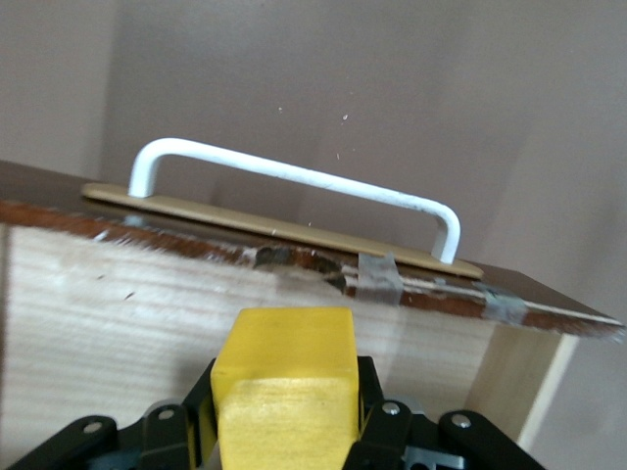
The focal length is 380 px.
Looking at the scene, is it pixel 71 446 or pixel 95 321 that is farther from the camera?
pixel 95 321

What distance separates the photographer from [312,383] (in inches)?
4.89

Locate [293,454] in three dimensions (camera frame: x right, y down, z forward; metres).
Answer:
(-0.008, 0.076, 0.131)

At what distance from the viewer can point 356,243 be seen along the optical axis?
0.192m

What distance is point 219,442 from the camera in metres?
0.129

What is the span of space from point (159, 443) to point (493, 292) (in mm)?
149

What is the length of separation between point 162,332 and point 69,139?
0.184m

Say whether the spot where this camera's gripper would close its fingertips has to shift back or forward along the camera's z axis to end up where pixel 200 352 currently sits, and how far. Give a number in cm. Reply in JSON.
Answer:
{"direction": "forward", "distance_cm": 6.4}

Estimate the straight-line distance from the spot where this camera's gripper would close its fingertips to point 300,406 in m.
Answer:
0.038

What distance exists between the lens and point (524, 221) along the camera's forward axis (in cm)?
36.9

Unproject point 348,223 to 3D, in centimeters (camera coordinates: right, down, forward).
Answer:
(2.9, -1.2, 34.7)

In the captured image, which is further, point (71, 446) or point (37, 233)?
point (37, 233)

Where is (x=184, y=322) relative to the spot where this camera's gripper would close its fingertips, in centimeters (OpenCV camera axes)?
(-6.6, -0.9, 5.8)

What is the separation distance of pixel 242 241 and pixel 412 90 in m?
0.233

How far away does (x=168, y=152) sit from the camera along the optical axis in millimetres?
169

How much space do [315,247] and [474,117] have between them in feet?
0.775

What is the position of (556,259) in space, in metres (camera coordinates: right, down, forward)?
(0.248, 0.024, 0.387)

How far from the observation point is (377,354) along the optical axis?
24.6cm

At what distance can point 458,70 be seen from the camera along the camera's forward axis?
31.7 cm

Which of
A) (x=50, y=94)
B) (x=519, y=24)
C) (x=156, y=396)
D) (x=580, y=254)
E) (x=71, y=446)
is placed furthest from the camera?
(x=580, y=254)

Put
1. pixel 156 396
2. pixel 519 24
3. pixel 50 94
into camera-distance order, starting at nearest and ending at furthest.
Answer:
pixel 156 396, pixel 50 94, pixel 519 24

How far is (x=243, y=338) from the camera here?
14.5 centimetres

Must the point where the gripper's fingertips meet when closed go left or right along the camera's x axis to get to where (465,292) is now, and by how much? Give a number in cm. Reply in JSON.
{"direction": "right", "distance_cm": 7.8}

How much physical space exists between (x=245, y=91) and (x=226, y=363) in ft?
0.776

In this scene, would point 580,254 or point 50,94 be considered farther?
point 580,254

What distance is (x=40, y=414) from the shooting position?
22.7 centimetres

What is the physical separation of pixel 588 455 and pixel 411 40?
0.541m
